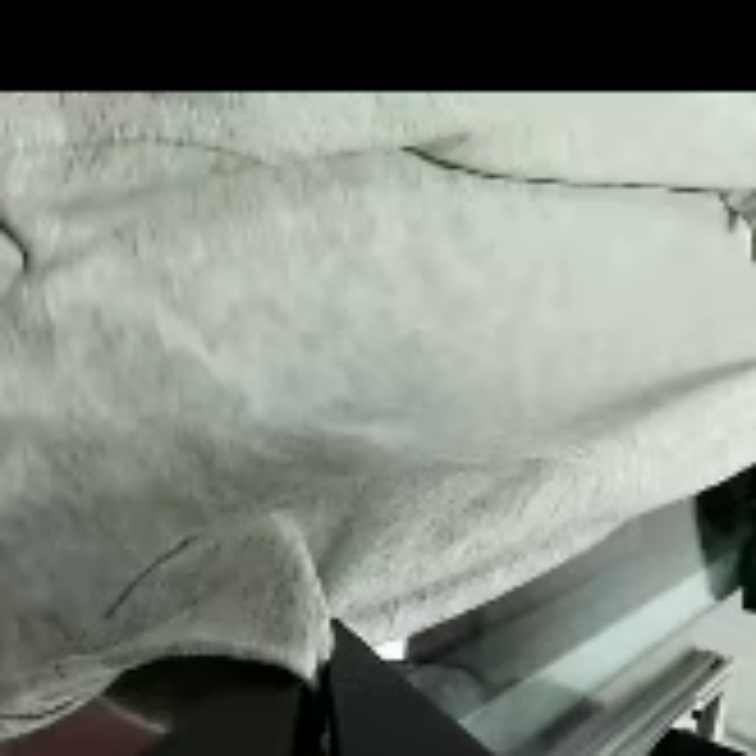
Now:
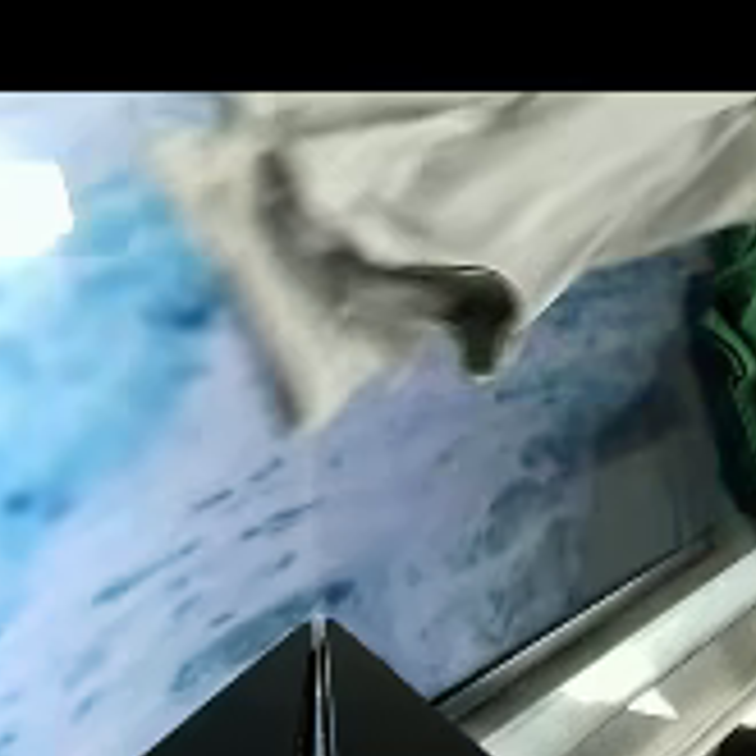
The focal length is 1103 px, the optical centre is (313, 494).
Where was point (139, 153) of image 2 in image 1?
out of view
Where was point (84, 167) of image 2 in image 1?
out of view
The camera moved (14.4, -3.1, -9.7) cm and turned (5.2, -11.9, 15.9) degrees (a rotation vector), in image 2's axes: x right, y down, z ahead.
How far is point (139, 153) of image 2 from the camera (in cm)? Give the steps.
In image 1: out of view, so can't triangulate
Depth ≈ 47.4 cm
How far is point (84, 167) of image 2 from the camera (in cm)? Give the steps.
In image 1: out of view, so can't triangulate
Depth ≈ 45.6 cm
